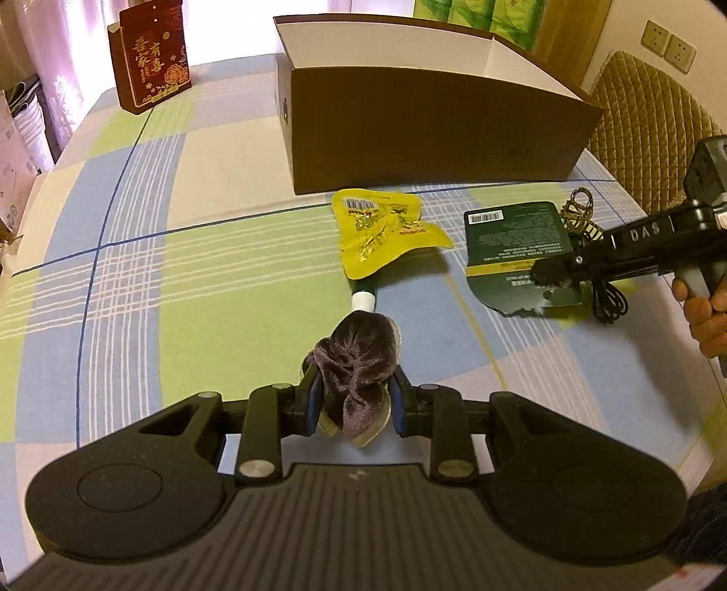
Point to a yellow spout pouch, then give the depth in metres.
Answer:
[386, 232], 0.244 metres

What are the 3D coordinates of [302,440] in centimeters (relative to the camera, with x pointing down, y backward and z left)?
(8.7, -17.8, 3.1)

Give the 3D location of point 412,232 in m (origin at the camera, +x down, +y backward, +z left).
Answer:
(-0.040, -0.238, -0.039)

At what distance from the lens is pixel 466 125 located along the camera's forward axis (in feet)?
0.868

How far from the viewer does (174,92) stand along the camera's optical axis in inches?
15.59

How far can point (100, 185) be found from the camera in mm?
280

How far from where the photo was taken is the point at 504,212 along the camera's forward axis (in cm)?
26.6

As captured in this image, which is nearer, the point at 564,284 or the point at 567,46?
the point at 564,284

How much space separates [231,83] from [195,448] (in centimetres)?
53.0

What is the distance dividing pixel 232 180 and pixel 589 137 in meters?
0.401

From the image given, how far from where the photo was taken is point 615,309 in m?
0.239

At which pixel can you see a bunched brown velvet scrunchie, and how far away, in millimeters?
(359,359), 137 millimeters

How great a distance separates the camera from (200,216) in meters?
0.267

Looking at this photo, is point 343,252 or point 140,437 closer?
point 140,437

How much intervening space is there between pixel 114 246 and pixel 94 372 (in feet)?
0.384

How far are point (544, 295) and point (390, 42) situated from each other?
397mm

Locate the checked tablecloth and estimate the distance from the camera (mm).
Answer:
(136,282), 223 mm

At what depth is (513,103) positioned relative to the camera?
0.250 metres

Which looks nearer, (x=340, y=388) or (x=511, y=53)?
(x=340, y=388)

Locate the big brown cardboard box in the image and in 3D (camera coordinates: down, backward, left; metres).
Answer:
(427, 127), at (-0.136, -0.260, -0.060)

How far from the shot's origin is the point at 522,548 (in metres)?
0.036

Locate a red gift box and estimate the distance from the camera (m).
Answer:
(152, 55), 0.316 m
